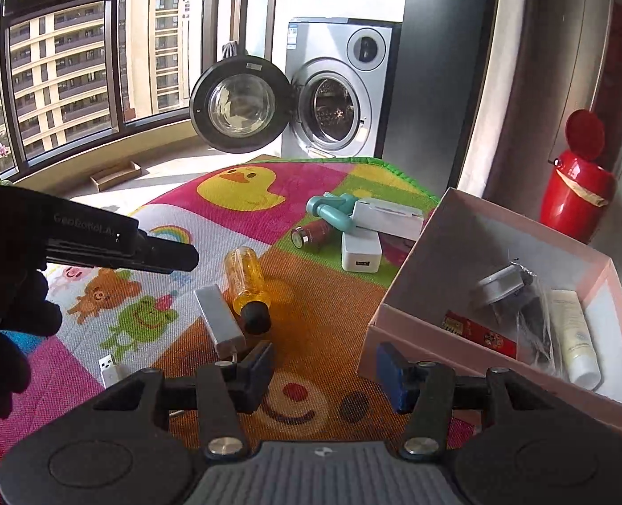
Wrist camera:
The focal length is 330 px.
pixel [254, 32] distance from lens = 161.9 centimeters
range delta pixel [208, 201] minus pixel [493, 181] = -71.1 centimeters
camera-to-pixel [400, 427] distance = 18.1 centimeters
